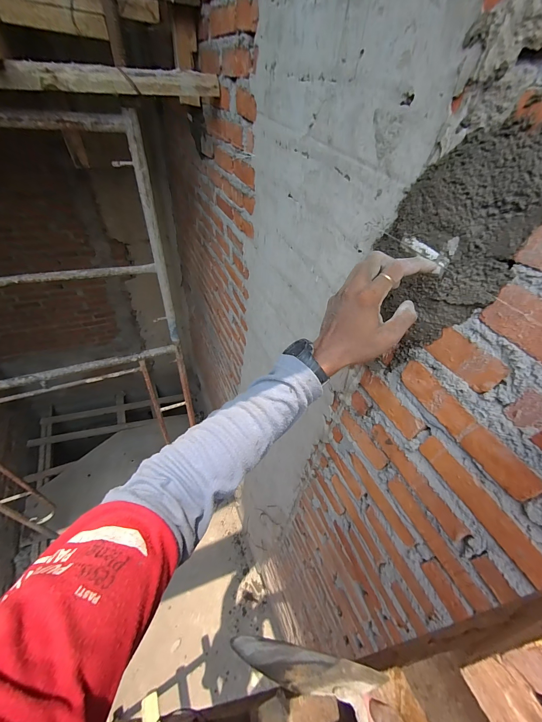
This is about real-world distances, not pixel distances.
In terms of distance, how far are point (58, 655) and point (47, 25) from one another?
1.215 m

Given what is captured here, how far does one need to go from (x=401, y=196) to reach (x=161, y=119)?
1.855 metres

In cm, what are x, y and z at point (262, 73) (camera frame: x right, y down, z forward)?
(-1.9, -60.5, 59.3)

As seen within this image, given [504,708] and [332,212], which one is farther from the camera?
[332,212]

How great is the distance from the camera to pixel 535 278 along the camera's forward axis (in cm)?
26.3

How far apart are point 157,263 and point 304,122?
0.810 m

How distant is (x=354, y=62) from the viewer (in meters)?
0.379

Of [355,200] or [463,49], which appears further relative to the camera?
[355,200]

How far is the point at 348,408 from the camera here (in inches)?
23.16

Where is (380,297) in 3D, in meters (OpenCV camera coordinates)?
(0.117, -0.068, 0.301)

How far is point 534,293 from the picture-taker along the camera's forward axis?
26.6 centimetres

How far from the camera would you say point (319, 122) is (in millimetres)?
470

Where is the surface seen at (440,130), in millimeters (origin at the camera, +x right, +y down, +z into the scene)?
(182, -247, 301)

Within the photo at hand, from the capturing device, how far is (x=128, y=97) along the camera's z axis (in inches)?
30.54

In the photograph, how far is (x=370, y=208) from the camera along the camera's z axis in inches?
16.24

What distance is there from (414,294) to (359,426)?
0.302 m

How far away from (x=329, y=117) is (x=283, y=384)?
0.439 meters

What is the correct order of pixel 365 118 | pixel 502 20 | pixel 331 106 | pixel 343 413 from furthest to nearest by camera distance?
pixel 343 413 > pixel 331 106 > pixel 365 118 > pixel 502 20

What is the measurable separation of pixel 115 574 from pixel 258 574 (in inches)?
108.03

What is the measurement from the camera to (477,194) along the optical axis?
27.8cm

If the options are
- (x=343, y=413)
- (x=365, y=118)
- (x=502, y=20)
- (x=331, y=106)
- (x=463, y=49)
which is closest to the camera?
(x=502, y=20)

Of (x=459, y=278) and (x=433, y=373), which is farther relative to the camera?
(x=433, y=373)

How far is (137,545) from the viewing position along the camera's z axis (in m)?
0.218
